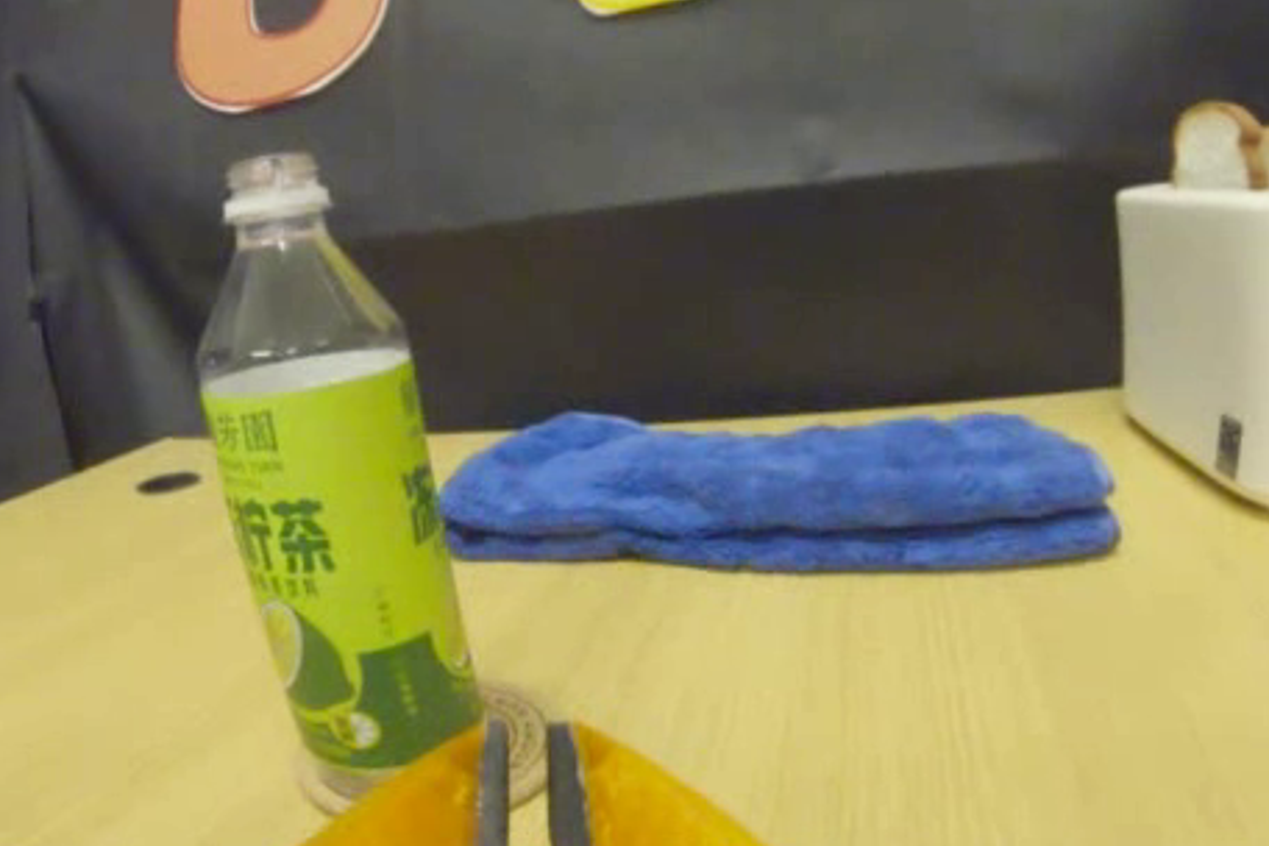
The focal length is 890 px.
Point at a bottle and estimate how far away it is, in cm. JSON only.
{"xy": [299, 357], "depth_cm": 21.6}
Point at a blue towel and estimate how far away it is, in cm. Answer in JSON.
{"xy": [930, 488], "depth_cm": 35.2}
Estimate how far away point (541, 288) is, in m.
0.675
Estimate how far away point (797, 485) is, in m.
0.384
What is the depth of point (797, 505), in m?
0.379
